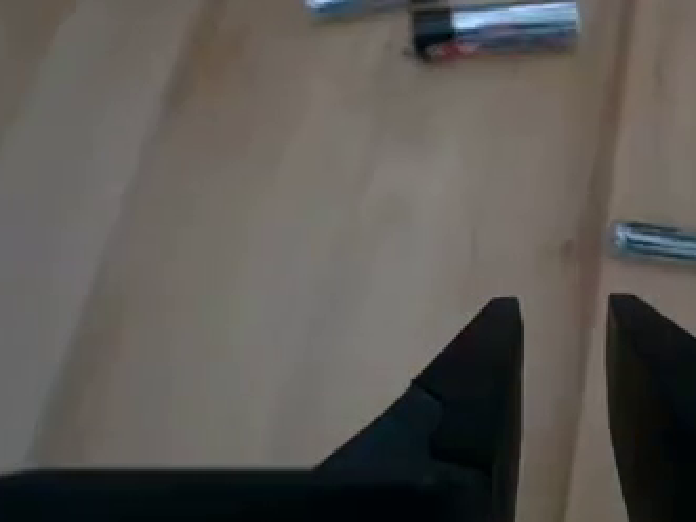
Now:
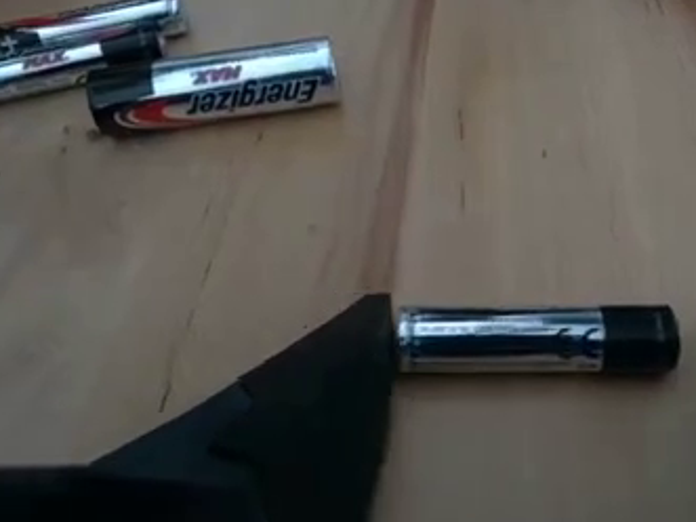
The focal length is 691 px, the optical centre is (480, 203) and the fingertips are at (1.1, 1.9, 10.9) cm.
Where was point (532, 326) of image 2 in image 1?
[693, 245]
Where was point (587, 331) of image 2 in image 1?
out of view
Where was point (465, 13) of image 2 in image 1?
out of view
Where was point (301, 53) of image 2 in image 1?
[557, 11]
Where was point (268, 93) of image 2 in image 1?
[531, 42]
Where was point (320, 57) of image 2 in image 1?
[570, 16]
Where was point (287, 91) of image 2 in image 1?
[544, 41]
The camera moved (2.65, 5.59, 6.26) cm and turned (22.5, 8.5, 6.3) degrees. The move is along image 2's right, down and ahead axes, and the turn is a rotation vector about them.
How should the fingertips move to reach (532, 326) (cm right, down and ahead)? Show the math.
Match in image 1: (693, 245)
Lens distortion: small
With the camera's turn undone = (693, 245) rotated by (-22.5, -8.5, -6.3) degrees = (619, 511)
Parallax in y = 511 - 326 = 185 px
Pixels from centre = 511 - 203 = 308 px
Depth = (focal length · move down - pixels from centre · move ahead) / parallax = (691 · 5.59 - 308 · 6.26) / 185 = (3862.69 - 1928.08) / 185 = 1934.61 / 185 = 10.5 cm
Right of the camera = (x - centre x) · depth / focal length = (532 - 480) · 10.5 / 691 = 0.8 cm
Down from the camera = (y - centre y) · depth / focal length = (326 - 203) · 10.5 / 691 = 1.9 cm
From the fingertips = (right, down, depth) - fingertips = (0.8, 1.9, 10.5) - (1.1, 1.9, 10.9) = (-0.3, 0.0, -0.4) cm
Would the fingertips close on that exact spot? yes
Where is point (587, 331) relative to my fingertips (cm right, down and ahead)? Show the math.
Match in image 1: out of view, so can't triangulate
Depth by eye ≈ 10.6 cm
Right of the camera = (x - centre x) · depth / focal length = (587 - 480) · 10.6 / 691 = 1.6 cm
Down from the camera = (y - centre y) · depth / focal length = (331 - 203) · 10.6 / 691 = 2.0 cm
From the fingertips = (right, down, depth) - fingertips = (1.6, 2.0, 10.6) - (1.1, 1.9, 10.9) = (0.5, 0.1, -0.3) cm
Would the fingertips close on that exact spot? yes
